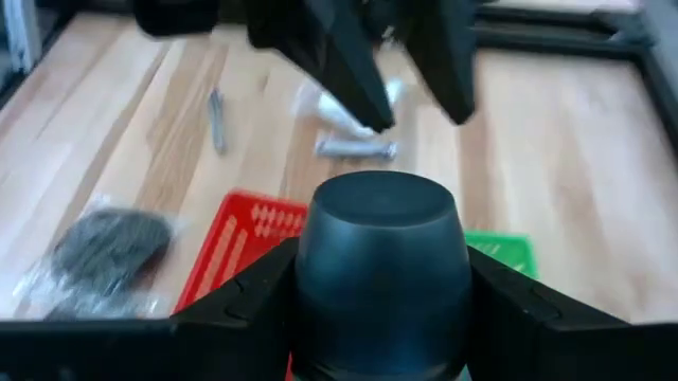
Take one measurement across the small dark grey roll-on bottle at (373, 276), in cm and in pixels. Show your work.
True span ≈ 3.9 cm
Edge pixels: (296, 276), (470, 276)
Apparent span = 470 − 296 = 174 px
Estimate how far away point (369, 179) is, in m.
0.09
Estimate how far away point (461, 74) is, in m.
0.12
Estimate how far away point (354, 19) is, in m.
0.11
